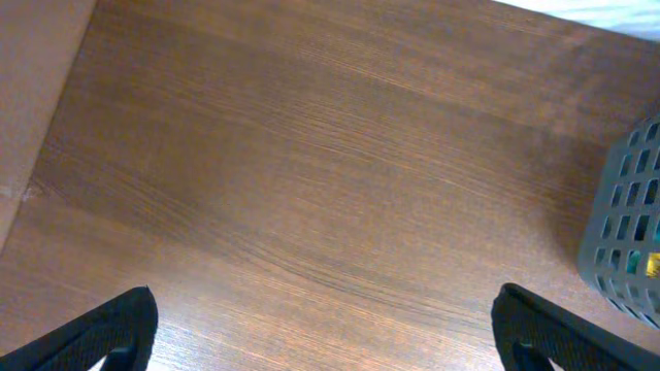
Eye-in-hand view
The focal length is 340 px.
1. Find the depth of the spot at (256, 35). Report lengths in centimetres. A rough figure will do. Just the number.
45
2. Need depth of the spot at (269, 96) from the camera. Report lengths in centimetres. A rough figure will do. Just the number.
44
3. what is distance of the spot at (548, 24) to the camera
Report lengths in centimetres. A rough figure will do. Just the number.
43
